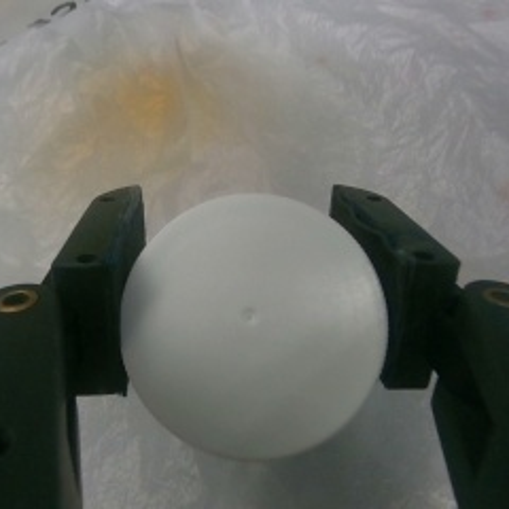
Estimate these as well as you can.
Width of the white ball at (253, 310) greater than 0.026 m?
Yes

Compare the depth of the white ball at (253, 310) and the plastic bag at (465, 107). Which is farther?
The plastic bag, I'd say.

